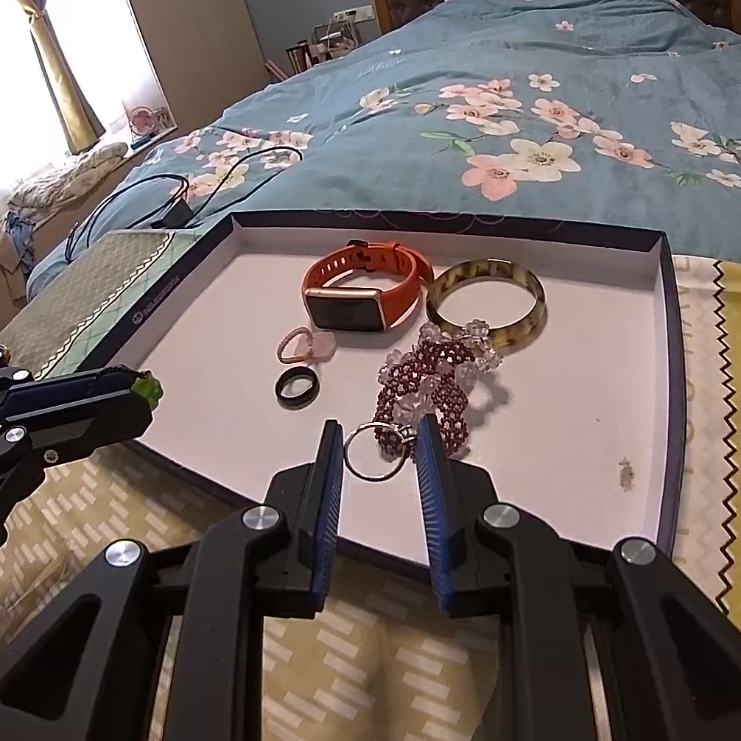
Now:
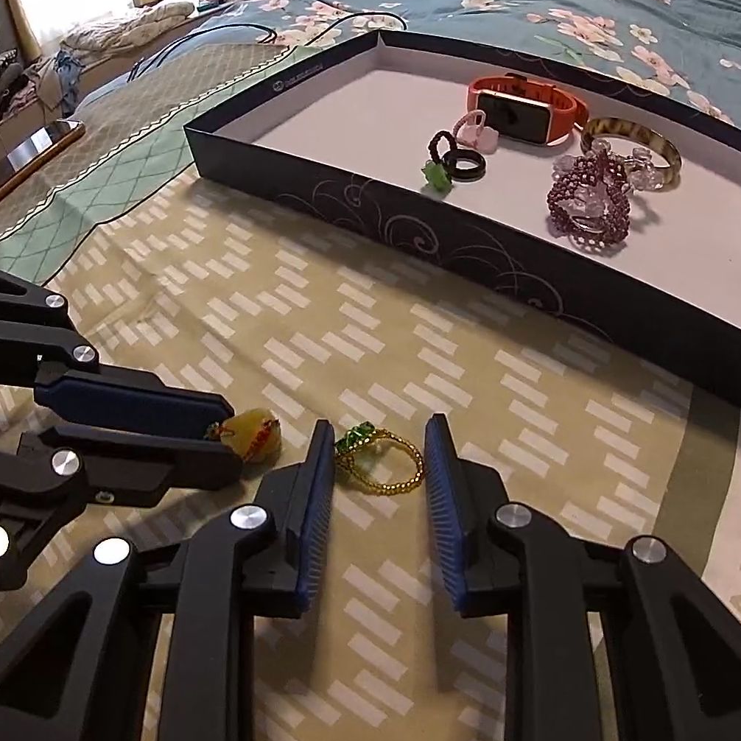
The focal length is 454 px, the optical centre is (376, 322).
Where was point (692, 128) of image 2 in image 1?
[559, 241]
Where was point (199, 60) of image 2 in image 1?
[98, 258]
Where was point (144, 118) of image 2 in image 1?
[52, 343]
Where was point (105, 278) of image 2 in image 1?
[34, 536]
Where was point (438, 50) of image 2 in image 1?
[290, 223]
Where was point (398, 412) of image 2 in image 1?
hidden
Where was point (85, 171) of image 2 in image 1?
hidden
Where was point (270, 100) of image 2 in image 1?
[134, 334]
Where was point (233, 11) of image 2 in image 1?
[153, 157]
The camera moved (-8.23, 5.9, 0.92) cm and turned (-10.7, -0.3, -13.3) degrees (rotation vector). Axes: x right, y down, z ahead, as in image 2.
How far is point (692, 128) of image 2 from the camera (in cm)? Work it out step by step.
Same point in image 1: (559, 241)
Lens distortion: too large to triangulate
Estimated depth ≈ 21.2 cm
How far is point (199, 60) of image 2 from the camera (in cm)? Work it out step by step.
Same point in image 1: (98, 258)
Lens distortion: too large to triangulate
Estimated depth ≈ 39.4 cm
